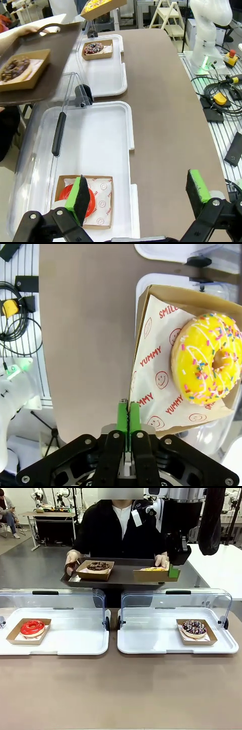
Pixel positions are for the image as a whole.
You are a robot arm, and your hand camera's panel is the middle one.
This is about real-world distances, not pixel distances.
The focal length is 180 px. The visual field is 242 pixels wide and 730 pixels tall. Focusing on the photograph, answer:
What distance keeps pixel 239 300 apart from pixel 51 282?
514 mm

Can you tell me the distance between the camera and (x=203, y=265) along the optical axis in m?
0.360

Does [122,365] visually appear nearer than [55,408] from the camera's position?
Yes

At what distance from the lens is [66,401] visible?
54.6 centimetres

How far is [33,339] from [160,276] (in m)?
0.490

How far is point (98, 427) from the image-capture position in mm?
585

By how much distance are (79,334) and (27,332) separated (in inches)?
11.09

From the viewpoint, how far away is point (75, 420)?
0.573 meters

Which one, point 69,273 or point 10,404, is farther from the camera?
point 10,404

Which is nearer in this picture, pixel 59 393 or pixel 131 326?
pixel 131 326

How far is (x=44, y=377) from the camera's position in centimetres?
67.7

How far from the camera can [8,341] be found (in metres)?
0.605

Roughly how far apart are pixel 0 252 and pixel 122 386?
2.134ft

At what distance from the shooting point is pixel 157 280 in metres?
0.393

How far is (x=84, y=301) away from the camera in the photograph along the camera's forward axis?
1.433 feet

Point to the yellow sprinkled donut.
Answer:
[209,358]

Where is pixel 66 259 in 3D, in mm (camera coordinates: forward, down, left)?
(394, -266, 135)

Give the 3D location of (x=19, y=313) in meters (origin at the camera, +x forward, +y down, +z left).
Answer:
(0.569, -0.188, 0.364)
